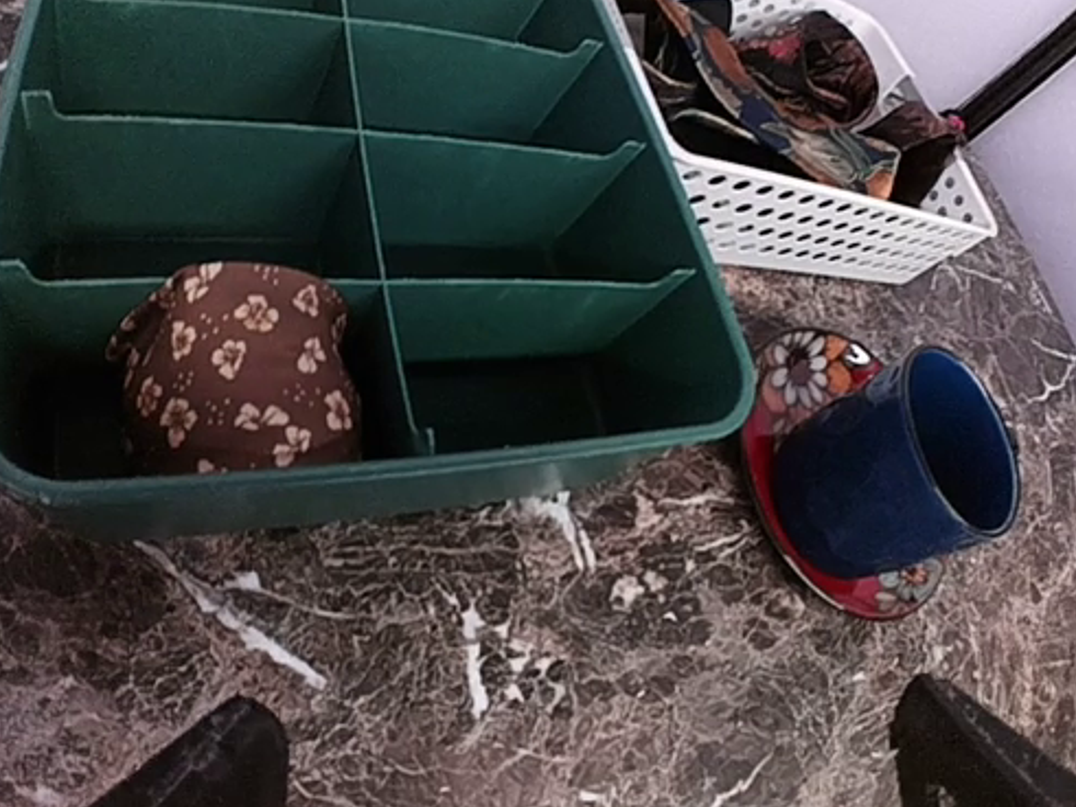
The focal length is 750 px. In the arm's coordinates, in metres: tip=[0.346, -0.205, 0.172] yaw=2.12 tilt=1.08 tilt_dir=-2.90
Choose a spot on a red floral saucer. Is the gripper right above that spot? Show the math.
Red floral saucer: pixel (809, 367)
Where the gripper would land: (343, 754)
Error right in the picture ≈ 0.218 m
Error up in the picture ≈ 0.197 m
Picture right, in the arm's axes = (cos(yaw), sin(yaw)) = (cos(2.12), sin(2.12)) = (-0.522, 0.853)
Picture up, in the arm's axes = (-sin(yaw), cos(yaw)) = (-0.853, -0.522)
Move = error right · picture right + error up · picture up = 0.218 · (-0.522, 0.853) + 0.197 · (-0.853, -0.522) = (-0.282, 0.083) m
New position = tip + move = (0.346, -0.205) + (-0.282, 0.083) = (0.064, -0.122) m
Distance to move = √((-0.282)² + 0.083²) = 0.294 m
Lined up (within 0.02 m)? 0.294 ≥ 0.02, so no
